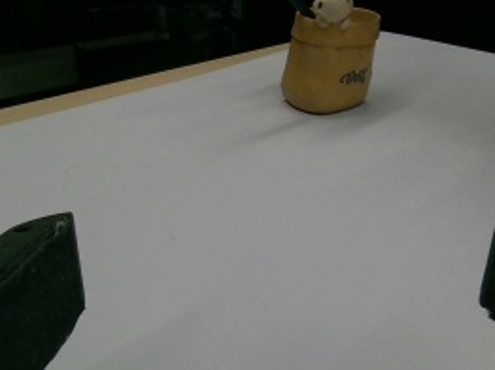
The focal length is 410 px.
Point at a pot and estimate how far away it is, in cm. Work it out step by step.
Position in the image: (327, 67)
Endpoints: (290, 52), (370, 67)
Apparent size = √((370 - 290)² + (67 - 52)²) = 81 px
True size ≈ 7.2 cm
Depth = focal length · true size / apparent size = 410 · 7.2 / 81 = 36.4 cm
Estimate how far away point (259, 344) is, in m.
0.177
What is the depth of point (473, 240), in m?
0.235
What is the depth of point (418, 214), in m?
0.255
